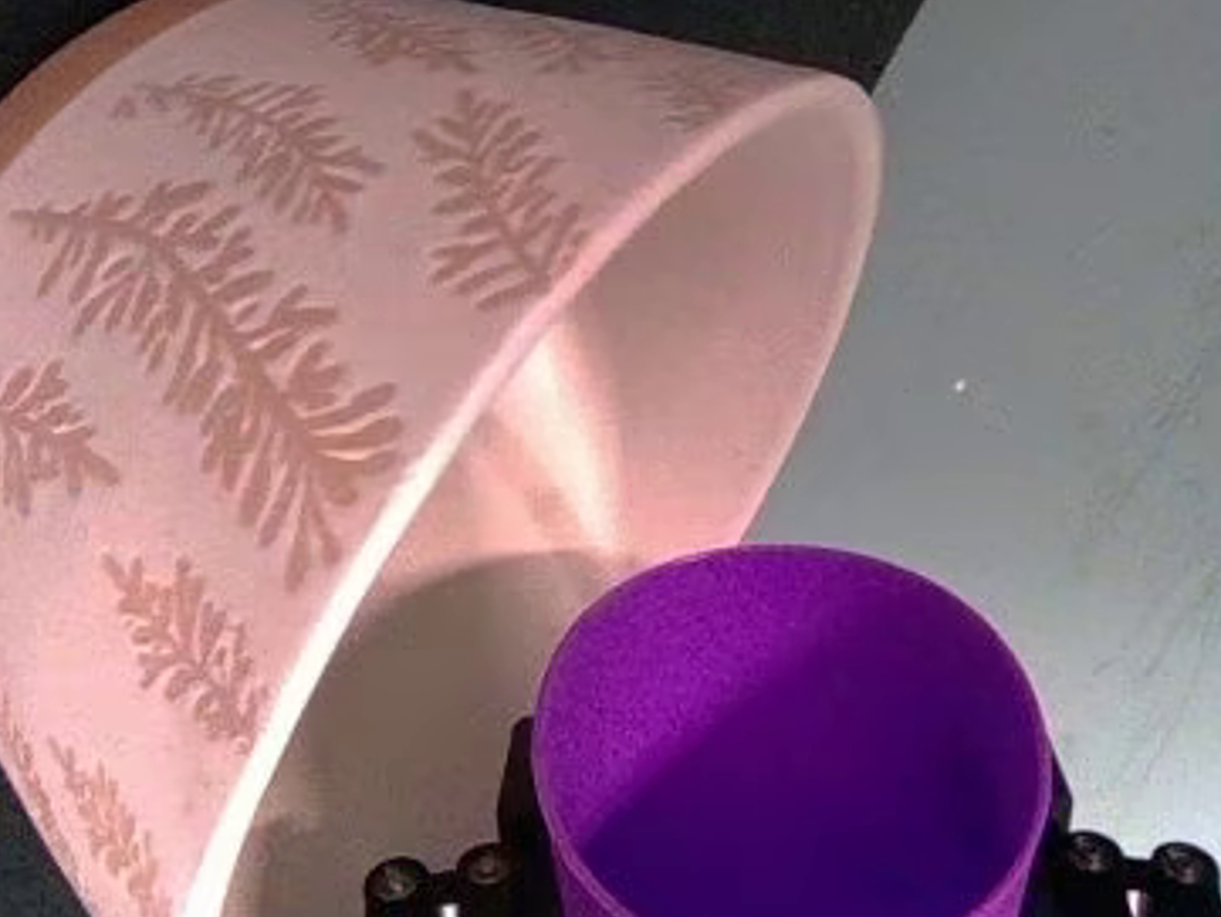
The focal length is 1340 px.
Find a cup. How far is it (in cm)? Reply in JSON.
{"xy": [336, 323], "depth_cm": 11.5}
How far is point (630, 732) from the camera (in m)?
0.158
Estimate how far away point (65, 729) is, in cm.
12.2
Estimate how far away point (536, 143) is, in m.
0.125
